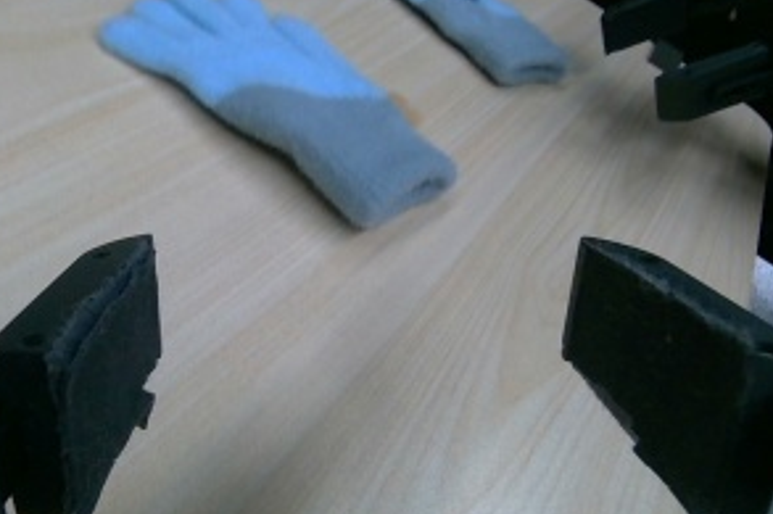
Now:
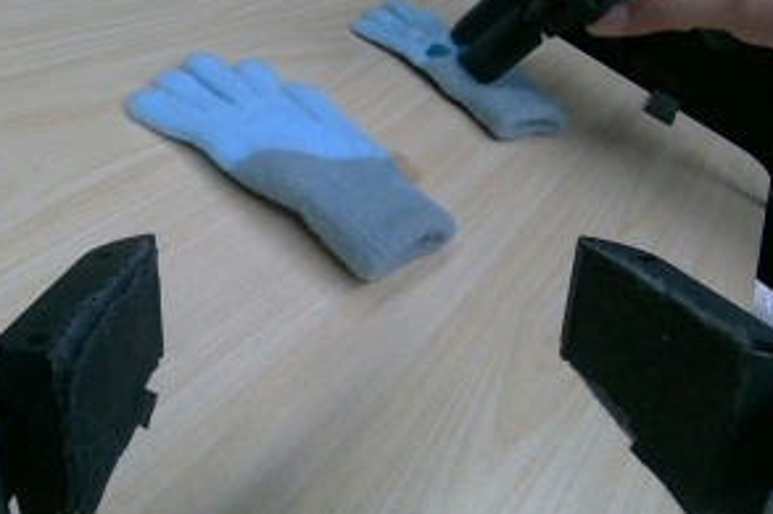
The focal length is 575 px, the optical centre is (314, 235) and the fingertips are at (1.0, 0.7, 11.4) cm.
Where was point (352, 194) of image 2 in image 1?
[347, 135]
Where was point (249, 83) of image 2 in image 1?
[234, 14]
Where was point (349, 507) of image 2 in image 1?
[344, 470]
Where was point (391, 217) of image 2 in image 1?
[389, 160]
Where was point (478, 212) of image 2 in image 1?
[480, 158]
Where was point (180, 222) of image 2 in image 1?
[158, 162]
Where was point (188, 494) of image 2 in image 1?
[167, 456]
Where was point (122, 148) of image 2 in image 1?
[93, 81]
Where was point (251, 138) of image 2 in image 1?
[237, 73]
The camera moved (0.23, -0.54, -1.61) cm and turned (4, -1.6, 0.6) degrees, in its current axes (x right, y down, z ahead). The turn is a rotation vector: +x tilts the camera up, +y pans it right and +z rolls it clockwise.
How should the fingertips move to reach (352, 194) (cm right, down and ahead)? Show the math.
In image 1: (347, 135)
Lens distortion: small
With the camera's turn undone = (347, 135) rotated by (-4, 1.6, -0.6) degrees = (362, 175)
Parallax in y = 175 - 194 = -19 px
Pixels from centre = 175 - 235 = -60 px
Depth = (focal length · move down - pixels from centre · move ahead) / parallax = (575 · (-0.54) - (-60) · (-1.61)) / (-19) = (-310.5 - 96.6) / (-19) = -407.1 / (-19) = 21.4 cm
Right of the camera = (x - centre x) · depth / focal length = (352 - 314) · 21.4 / 575 = 1.4 cm
Down from the camera = (y - centre y) · depth / focal length = (194 - 235) · 21.4 / 575 = -1.5 cm
Offset = (right, down, depth) - fingertips = (1.4, -1.5, 21.4) - (1.0, 0.7, 11.4) = (0.4, -2.2, 10.0) cm
Between the fingers? no
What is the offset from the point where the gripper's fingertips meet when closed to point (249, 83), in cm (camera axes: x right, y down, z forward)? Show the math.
In image 1: (234, 14)
Lens distortion: small
With the camera's turn undone = (234, 14) rotated by (-4, 1.6, -0.6) degrees = (250, 60)
Parallax in y = 60 - 83 = -23 px
Pixels from centre = 60 - 235 = -175 px
Depth = (focal length · move down - pixels from centre · move ahead) / parallax = (575 · (-0.54) - (-175) · (-1.61)) / (-23) = (-310.5 - 281.75) / (-23) = -592.25 / (-23) = 25.8 cm
Right of the camera = (x - centre x) · depth / focal length = (249 - 314) · 25.8 / 575 = -2.9 cm
Down from the camera = (y - centre y) · depth / focal length = (83 - 235) · 25.8 / 575 = -6.8 cm
Offset = (right, down, depth) - fingertips = (-2.9, -6.8, 25.8) - (1.0, 0.7, 11.4) = (-3.9, -7.5, 14.4) cm
Between the fingers? no
